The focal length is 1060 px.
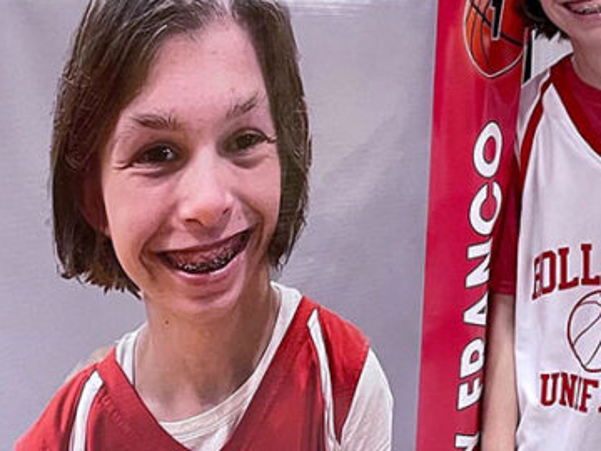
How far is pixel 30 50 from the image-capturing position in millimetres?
933

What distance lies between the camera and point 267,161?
110cm

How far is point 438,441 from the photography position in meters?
1.42

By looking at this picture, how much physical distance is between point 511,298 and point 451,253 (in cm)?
14

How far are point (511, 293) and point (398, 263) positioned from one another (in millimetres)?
217

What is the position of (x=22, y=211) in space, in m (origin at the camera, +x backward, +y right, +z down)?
(-0.96, -0.25, -0.01)

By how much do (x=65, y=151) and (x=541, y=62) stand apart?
75 centimetres

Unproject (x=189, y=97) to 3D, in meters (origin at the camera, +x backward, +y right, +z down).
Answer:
(-1.02, -0.10, -0.12)

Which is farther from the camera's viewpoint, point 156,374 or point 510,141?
point 510,141

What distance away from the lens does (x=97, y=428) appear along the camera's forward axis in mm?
1074

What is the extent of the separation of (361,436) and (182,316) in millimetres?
345

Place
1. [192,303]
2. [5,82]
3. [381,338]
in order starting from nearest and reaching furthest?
1. [5,82]
2. [192,303]
3. [381,338]

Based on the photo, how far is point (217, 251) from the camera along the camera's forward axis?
108 cm

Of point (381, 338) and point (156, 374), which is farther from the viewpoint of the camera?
point (381, 338)

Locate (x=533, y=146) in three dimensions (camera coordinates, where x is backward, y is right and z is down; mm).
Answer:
(-1375, 306, -104)

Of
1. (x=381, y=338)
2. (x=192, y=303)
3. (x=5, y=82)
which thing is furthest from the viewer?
(x=381, y=338)

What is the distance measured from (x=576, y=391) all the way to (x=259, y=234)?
0.52 meters

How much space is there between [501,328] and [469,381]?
86 mm

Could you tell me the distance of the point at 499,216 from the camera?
1417mm

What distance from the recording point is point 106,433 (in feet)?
3.53

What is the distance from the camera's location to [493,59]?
136cm

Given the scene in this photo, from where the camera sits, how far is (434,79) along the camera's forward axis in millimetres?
1281

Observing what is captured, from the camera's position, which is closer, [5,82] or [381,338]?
[5,82]
